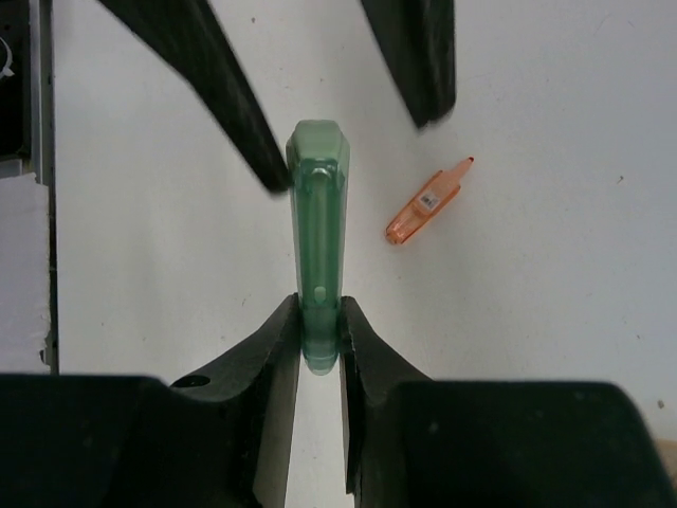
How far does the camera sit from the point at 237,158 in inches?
15.49

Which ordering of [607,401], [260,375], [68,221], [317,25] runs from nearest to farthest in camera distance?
[607,401] < [260,375] < [68,221] < [317,25]

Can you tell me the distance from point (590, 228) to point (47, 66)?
56.2 cm

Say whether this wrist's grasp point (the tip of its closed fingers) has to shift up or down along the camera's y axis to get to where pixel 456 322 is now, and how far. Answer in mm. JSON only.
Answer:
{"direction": "down", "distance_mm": 37}

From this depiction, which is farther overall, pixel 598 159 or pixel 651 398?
pixel 598 159

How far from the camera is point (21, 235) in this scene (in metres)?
0.36

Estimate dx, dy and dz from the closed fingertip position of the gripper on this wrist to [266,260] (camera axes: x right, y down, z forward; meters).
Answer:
(-0.058, -0.016, 0.217)

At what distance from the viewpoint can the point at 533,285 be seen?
14.43 inches

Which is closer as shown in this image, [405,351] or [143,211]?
[405,351]

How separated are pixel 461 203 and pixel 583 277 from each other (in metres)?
0.13

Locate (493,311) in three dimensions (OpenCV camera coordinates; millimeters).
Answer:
(134, 45, 359)

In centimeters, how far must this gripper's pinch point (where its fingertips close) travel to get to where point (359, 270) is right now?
21.8

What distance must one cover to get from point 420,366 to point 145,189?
0.961 feet

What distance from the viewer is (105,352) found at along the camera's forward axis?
0.34 metres

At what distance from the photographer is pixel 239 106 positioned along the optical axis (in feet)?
0.23

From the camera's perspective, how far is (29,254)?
1.177ft

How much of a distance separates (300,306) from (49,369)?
1.047 ft

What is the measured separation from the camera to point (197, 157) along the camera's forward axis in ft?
1.29

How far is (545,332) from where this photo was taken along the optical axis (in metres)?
0.35

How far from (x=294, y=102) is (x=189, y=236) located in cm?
16.9

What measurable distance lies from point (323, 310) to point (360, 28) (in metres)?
0.42

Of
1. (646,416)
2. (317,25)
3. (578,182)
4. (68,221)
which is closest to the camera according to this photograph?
(646,416)

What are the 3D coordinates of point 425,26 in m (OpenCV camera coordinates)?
(0.015, -0.040, 0.071)

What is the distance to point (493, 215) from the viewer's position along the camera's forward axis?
1.260 feet

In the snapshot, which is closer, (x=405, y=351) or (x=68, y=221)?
(x=405, y=351)

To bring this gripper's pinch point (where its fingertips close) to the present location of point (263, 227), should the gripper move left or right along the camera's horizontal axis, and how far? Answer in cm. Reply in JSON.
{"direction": "left", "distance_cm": 6.1}

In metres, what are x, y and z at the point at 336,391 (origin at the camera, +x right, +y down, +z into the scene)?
(-0.002, 0.106, 0.337)
